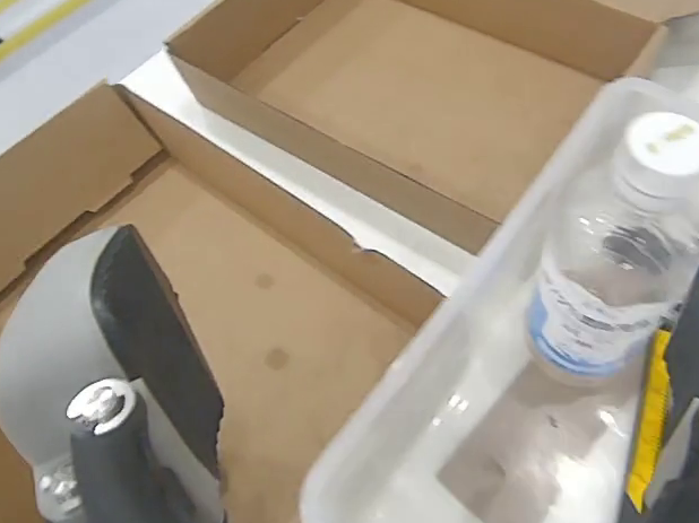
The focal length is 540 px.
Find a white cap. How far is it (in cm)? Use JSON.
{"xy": [666, 149], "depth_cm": 18.2}
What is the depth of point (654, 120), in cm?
18.9
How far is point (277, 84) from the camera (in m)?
0.47
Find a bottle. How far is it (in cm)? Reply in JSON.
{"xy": [627, 249], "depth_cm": 20.9}
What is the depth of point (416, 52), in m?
0.49
